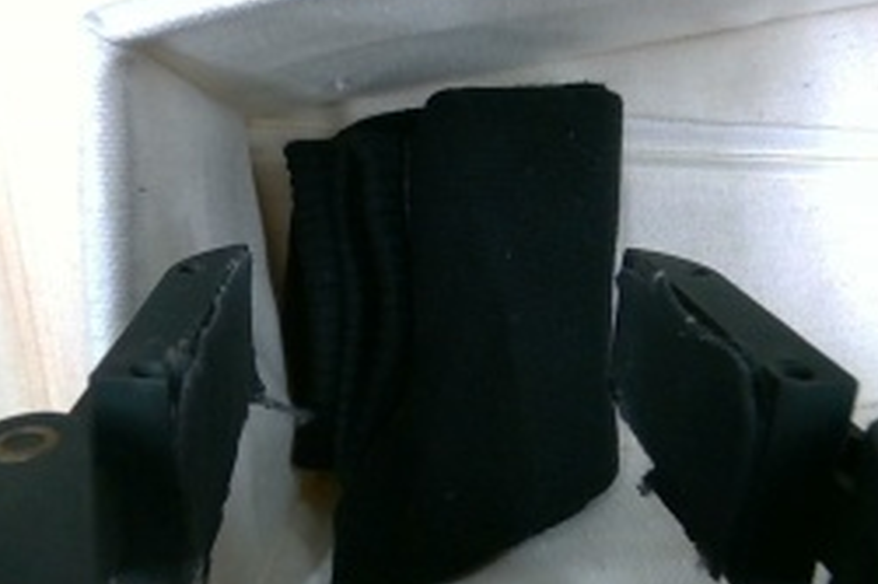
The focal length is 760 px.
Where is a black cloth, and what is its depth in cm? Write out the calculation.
Position in the image: (456, 197)
Endpoints: (454, 92), (454, 575)
Size in the image = 575 − 92 = 483 px
Real size ≈ 11.2 cm
Depth = focal length × real size ÷ size in the image = 760 × 11.2 ÷ 483 = 17.6 cm
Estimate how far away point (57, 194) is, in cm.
20.3
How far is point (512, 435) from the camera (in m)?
0.175
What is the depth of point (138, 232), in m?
0.097
